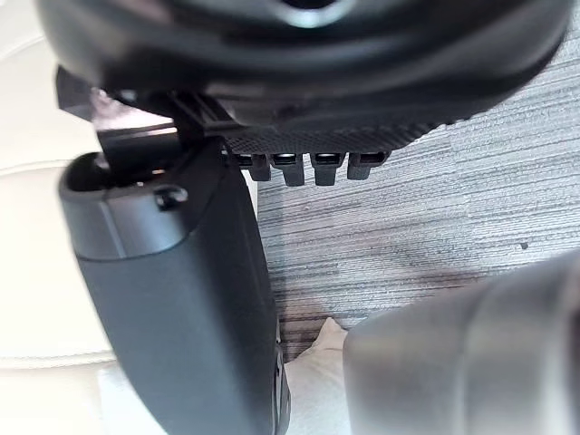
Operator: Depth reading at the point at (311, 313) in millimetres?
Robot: 511 millimetres
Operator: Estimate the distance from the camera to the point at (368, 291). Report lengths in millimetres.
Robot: 485 millimetres
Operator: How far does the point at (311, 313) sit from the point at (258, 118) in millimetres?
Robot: 497 millimetres
